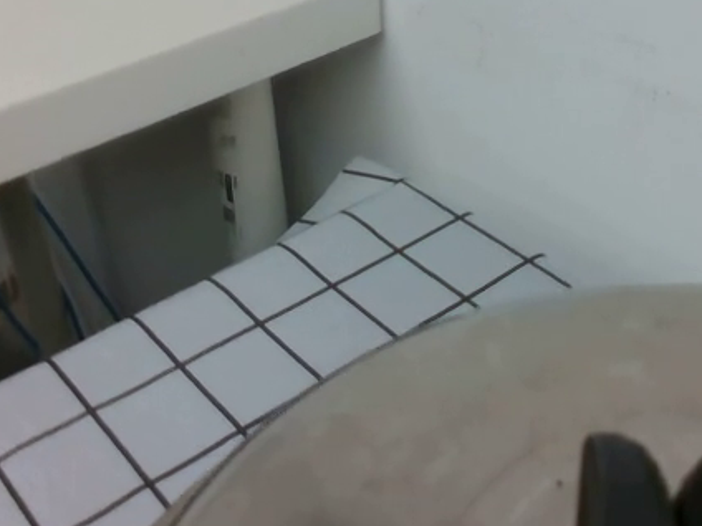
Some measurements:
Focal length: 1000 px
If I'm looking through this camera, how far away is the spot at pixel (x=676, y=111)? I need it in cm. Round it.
roughly 40 centimetres
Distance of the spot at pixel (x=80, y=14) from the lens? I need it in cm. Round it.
roughly 49 centimetres
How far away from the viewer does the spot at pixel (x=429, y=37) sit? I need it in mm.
roughly 502 millimetres
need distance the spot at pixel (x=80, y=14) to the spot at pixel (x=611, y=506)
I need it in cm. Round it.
roughly 45 centimetres
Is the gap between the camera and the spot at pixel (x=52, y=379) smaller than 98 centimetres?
yep
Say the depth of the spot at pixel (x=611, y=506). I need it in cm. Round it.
roughly 10 centimetres
